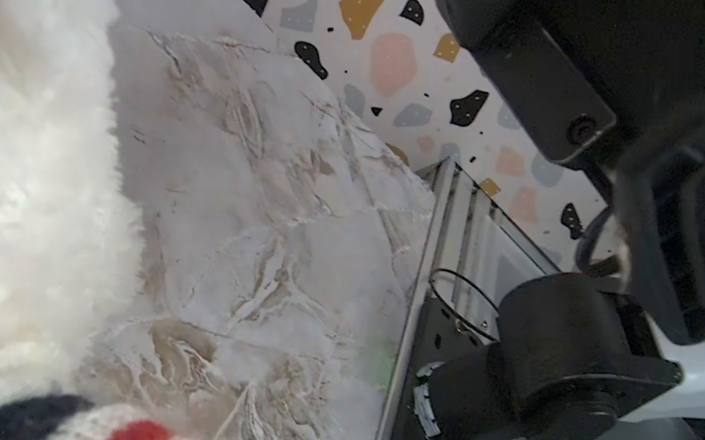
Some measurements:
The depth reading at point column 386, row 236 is 53 centimetres.
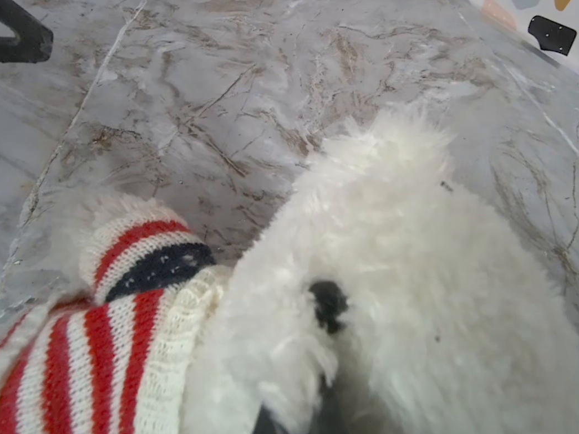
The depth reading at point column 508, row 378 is 9 centimetres.
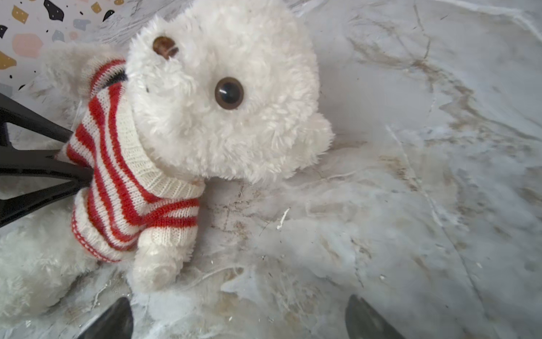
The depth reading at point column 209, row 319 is 17 centimetres.
